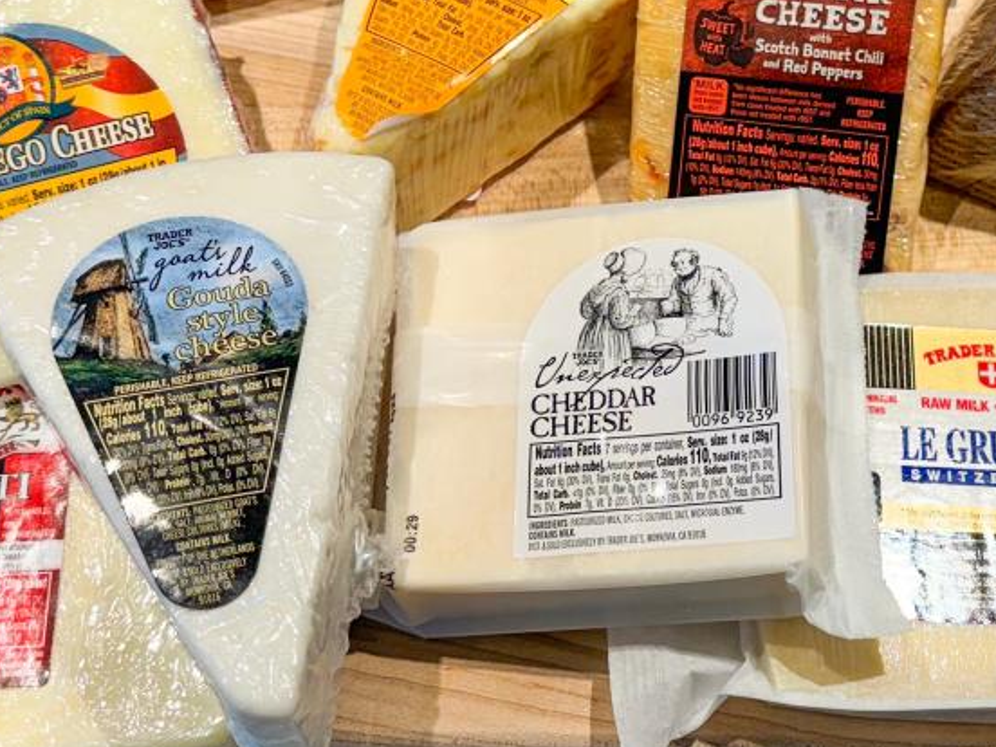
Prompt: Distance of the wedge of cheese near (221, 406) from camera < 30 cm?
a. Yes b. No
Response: b

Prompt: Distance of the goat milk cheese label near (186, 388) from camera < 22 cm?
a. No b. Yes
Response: a

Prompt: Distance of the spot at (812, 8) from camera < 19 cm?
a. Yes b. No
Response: b

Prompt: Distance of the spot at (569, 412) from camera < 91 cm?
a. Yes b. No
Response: a

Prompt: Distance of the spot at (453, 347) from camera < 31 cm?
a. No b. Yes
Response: a

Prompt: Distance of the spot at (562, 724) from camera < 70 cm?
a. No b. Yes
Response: b

